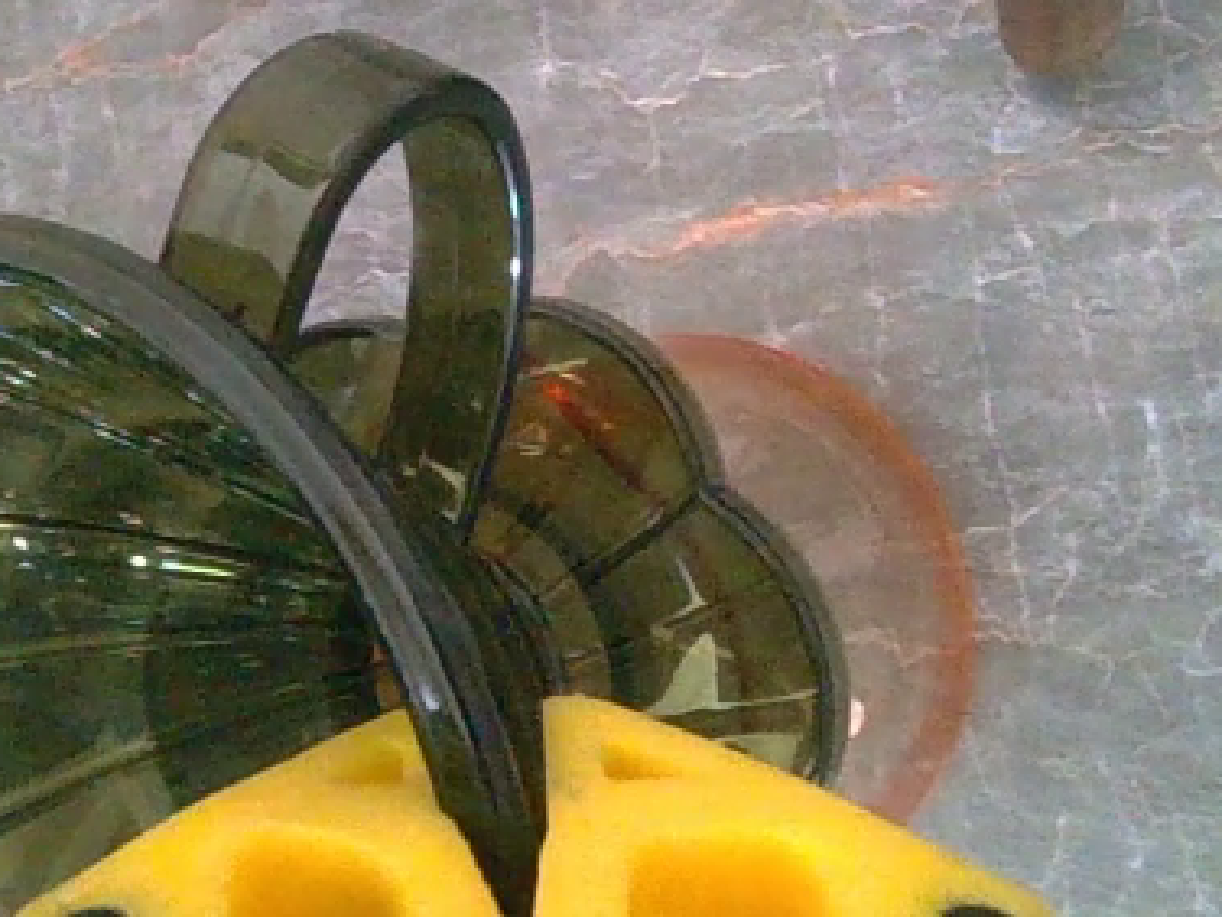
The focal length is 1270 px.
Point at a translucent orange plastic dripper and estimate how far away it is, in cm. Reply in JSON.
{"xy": [882, 551], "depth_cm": 23.8}
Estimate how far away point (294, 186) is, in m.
0.093
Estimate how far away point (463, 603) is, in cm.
7.8
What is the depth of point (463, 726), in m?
0.074
